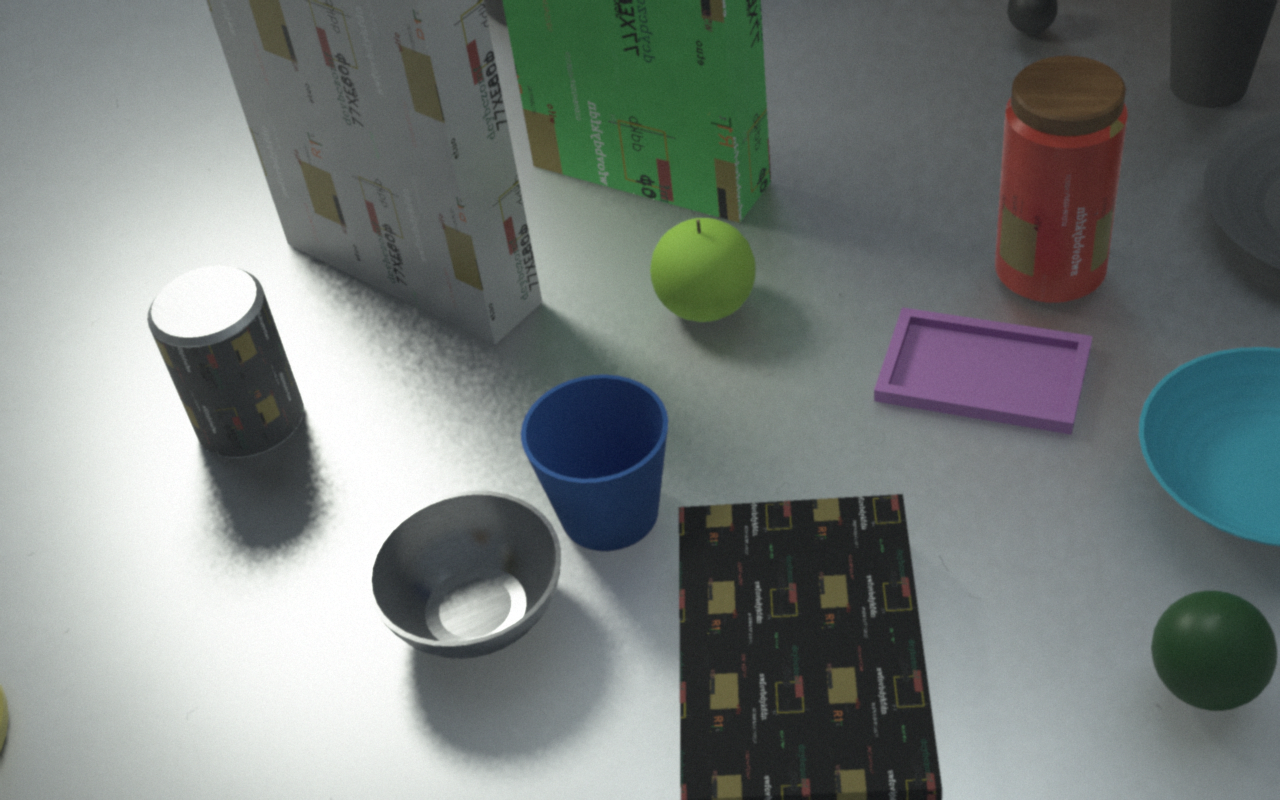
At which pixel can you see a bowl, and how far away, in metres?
(465, 573), 0.983 metres

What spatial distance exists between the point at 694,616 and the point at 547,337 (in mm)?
299

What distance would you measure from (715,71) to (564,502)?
0.335 m

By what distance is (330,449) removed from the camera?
1075 millimetres

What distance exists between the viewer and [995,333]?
1077 millimetres

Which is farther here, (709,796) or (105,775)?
(105,775)

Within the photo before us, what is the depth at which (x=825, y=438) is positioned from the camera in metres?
1.036

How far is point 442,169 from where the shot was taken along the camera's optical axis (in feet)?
3.376

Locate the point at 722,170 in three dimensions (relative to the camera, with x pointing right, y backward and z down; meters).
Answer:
(0.059, -1.165, -0.164)

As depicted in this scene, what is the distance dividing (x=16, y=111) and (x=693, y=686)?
34.34 inches

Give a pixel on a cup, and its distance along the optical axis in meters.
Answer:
(599, 446), 1.014 meters

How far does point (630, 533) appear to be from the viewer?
0.979m

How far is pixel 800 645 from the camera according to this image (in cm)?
87.5

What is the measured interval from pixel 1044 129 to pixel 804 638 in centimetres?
35.8

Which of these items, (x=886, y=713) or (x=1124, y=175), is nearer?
(x=886, y=713)

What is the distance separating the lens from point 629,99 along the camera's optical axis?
1164mm

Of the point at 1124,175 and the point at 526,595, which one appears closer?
the point at 526,595

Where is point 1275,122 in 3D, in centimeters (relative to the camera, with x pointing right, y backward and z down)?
(46.1, -118.3, -20.1)

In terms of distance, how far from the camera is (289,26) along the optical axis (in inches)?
40.79
